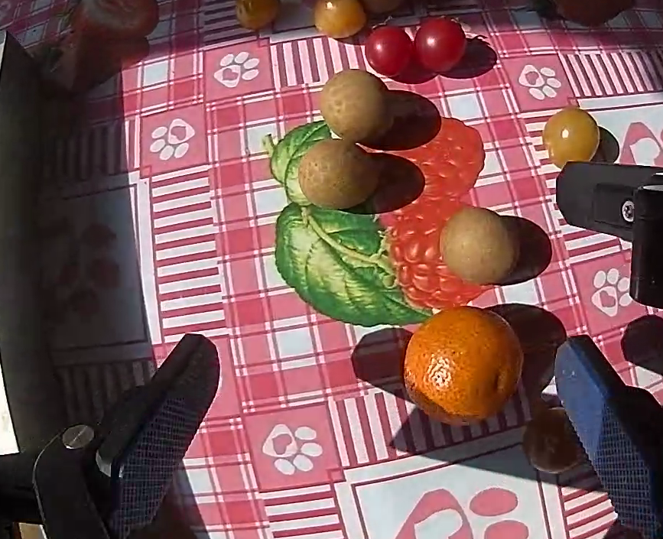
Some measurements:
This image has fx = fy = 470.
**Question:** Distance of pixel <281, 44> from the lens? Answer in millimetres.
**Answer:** roughly 187 millimetres

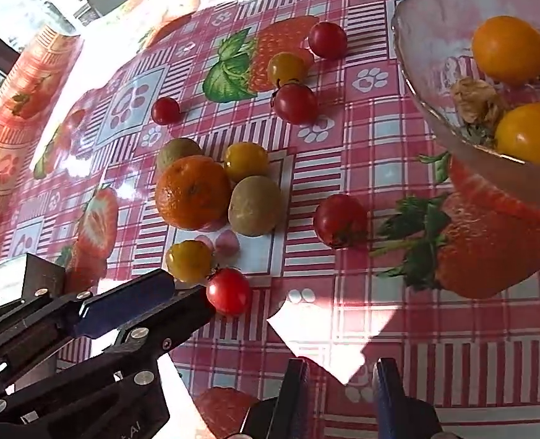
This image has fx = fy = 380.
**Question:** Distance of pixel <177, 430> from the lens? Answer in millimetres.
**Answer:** roughly 163 millimetres

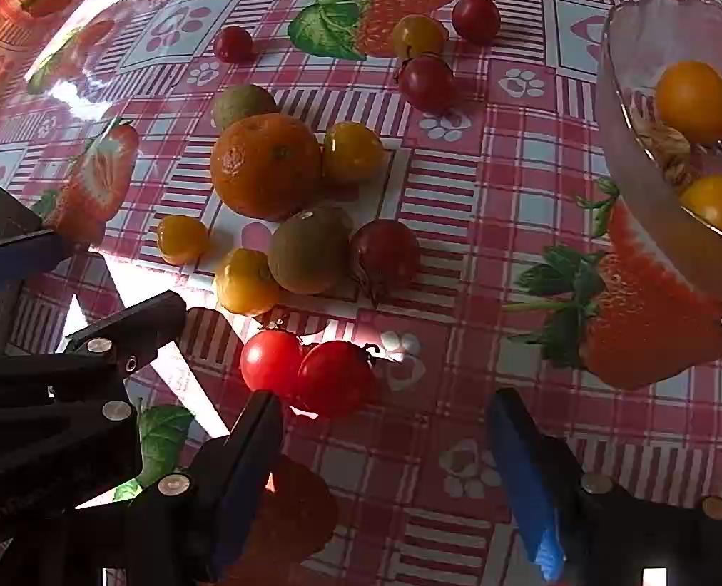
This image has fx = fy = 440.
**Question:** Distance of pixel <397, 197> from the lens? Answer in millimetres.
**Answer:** roughly 154 millimetres

